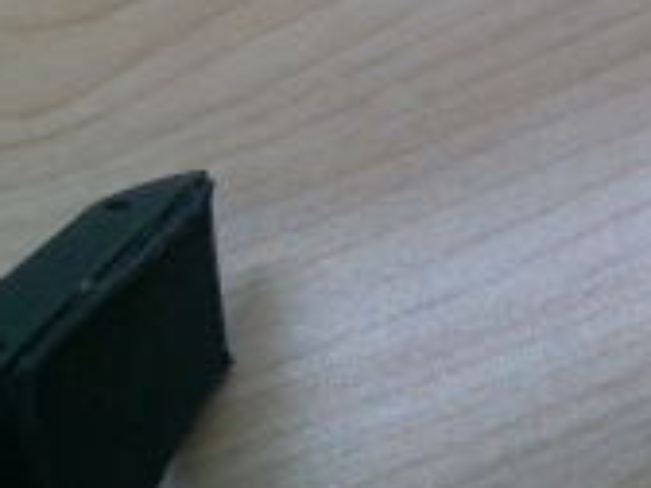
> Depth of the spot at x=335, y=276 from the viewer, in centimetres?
10.8 centimeters
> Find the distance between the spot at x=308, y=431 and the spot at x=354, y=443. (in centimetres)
0.6 centimeters
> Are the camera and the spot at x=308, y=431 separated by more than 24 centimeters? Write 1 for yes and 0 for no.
0
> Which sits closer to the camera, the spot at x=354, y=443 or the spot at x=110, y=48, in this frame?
the spot at x=354, y=443
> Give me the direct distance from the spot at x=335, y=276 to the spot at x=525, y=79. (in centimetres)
3.8 centimeters
